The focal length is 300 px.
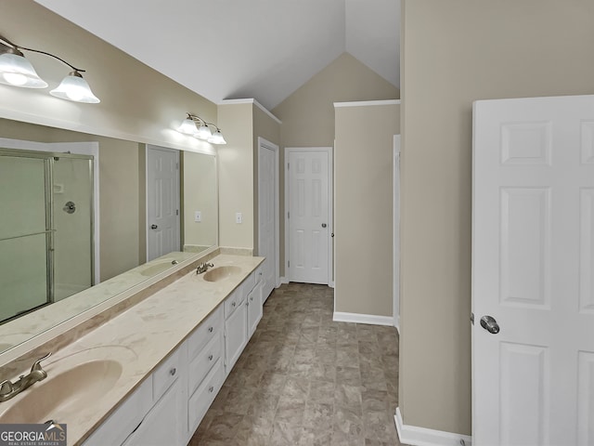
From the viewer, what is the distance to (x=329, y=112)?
434cm

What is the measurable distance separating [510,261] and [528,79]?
3.01 feet

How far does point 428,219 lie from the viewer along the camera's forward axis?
5.39ft

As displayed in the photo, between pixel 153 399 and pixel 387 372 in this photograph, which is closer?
pixel 153 399

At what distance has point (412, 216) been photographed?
5.44 ft

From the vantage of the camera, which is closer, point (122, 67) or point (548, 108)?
point (548, 108)

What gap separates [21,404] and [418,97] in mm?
2172

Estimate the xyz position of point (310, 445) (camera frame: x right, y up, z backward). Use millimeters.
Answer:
(77, -1272, -1701)

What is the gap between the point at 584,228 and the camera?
132cm

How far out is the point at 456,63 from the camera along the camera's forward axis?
61.2 inches

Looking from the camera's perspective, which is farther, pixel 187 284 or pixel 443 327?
pixel 187 284

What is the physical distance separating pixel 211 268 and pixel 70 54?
1807mm

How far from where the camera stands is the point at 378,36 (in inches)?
126

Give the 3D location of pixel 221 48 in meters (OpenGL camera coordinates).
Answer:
(-0.64, 1.47, -2.50)

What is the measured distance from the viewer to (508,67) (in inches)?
59.4

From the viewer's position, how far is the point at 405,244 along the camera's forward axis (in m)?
1.68

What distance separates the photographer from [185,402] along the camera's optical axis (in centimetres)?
154

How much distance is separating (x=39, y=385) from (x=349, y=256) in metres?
2.69

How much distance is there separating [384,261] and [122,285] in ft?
8.06

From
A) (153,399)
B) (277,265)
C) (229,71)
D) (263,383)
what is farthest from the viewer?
(277,265)

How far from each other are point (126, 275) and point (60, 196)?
0.66 meters

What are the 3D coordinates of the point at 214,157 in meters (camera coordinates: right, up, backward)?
(-0.88, 0.70, -3.20)

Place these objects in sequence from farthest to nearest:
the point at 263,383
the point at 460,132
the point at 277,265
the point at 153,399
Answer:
the point at 277,265, the point at 263,383, the point at 460,132, the point at 153,399
